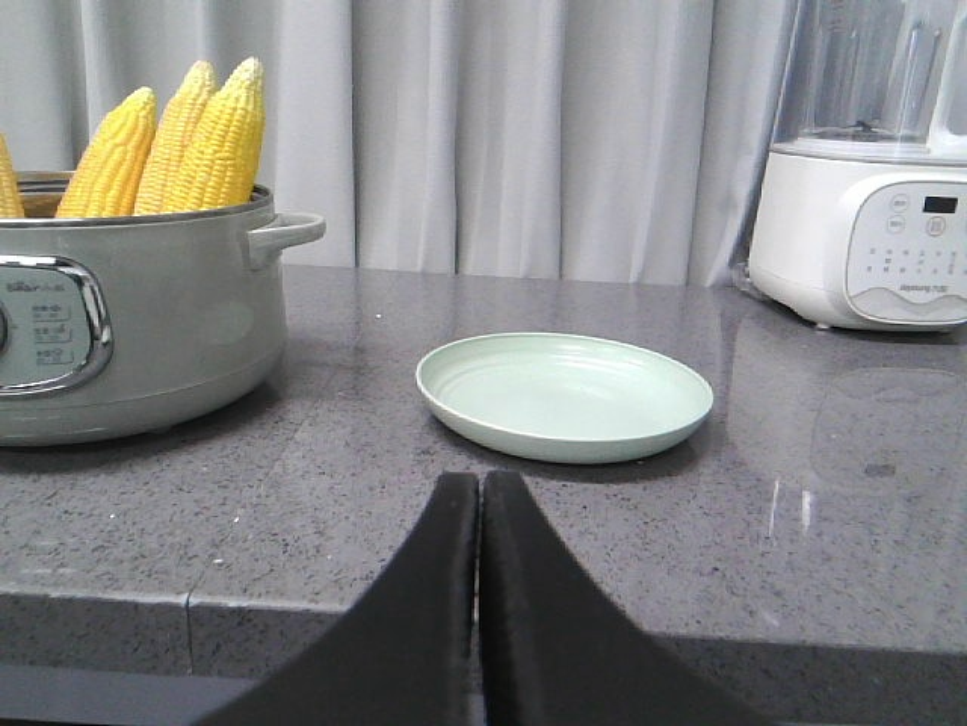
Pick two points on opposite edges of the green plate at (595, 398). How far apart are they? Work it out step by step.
Actual size ≈ 18.5 cm
Edge pixels: (423, 398), (713, 398)
Size in the image = 713 − 423 = 290 px
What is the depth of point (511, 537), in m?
0.094
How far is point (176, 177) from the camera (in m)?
0.490
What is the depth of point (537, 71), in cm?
84.0
